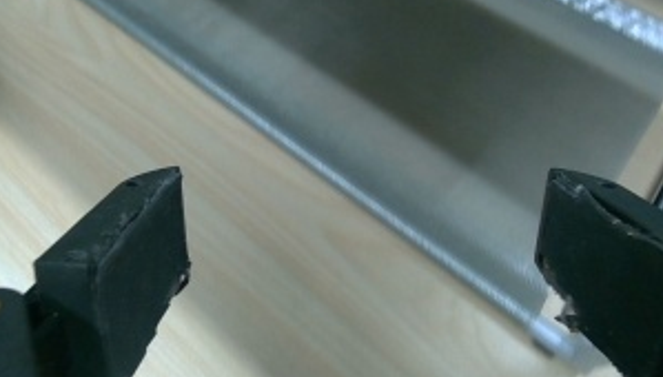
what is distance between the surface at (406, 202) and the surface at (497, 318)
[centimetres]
~7.7 cm
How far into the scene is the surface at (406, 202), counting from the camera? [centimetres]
Looks like 28.0 cm.
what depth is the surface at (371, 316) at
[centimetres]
About 25.1 cm.
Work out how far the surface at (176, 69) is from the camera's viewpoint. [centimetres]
Roughly 32.1 cm.
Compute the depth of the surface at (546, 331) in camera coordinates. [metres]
0.244 m, roughly.
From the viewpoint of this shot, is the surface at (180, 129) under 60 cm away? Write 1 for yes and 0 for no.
1
